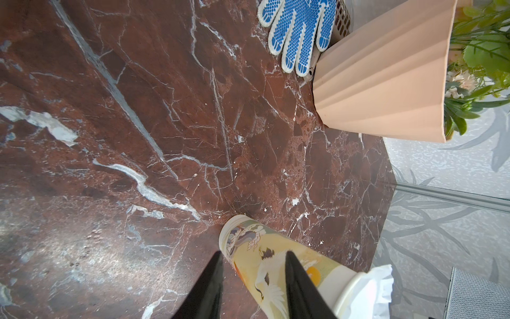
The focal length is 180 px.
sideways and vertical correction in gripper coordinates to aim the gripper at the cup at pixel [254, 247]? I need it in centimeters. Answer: 0.1 right; 8.3 down
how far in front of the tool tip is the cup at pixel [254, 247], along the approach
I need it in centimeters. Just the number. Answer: 7.3
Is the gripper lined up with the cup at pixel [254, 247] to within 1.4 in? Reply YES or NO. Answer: NO
